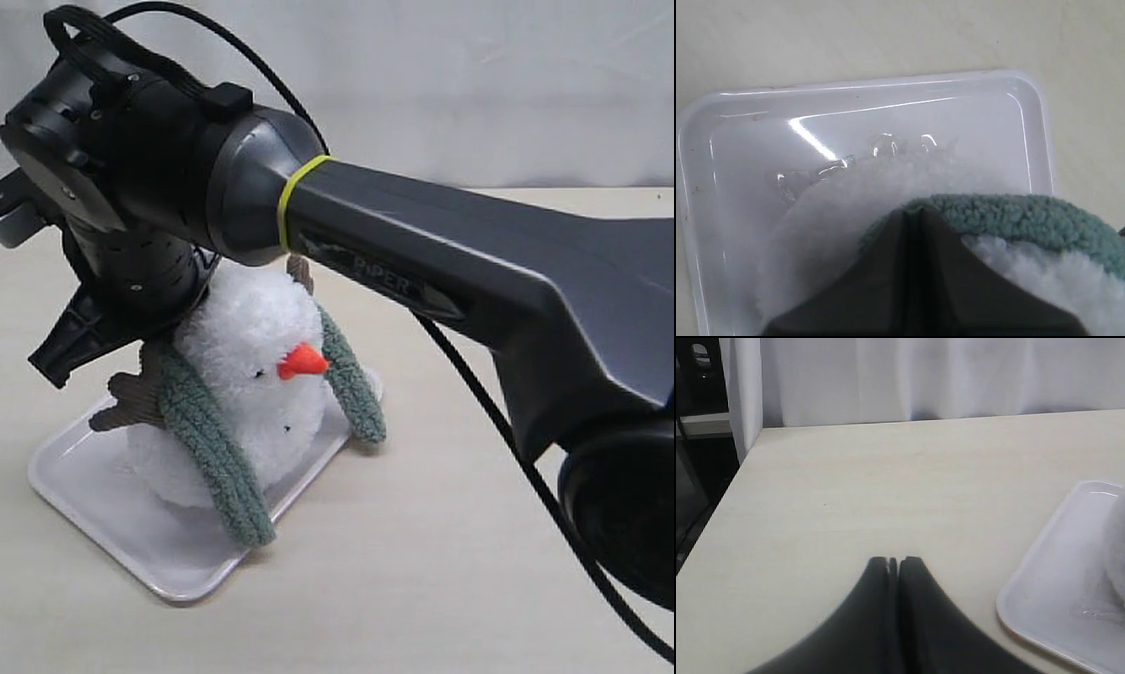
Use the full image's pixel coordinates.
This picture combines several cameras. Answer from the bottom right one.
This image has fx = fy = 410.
- From the camera's point of view, is the tray located at (1054, 599) or the curtain located at (971, 364) farther away?
- The curtain.
- Where along the depth axis is the spot at pixel (831, 338), counting from the camera? (in centimeters)
- 60.7cm.
- Please report the distance between the lens and the spot at pixel (837, 369). (in centimeters)
- 63.2cm.
- distance camera the spot at pixel (972, 589)
(in centimeters)
- 36.6cm.
- How far is the tray located at (1054, 599) to the spot at pixel (1097, 613)? (in centimeters)
- 3.3cm.
- What depth would a depth sensor at the camera report for the spot at pixel (1097, 613)? (in centimeters)
- 33.2cm.
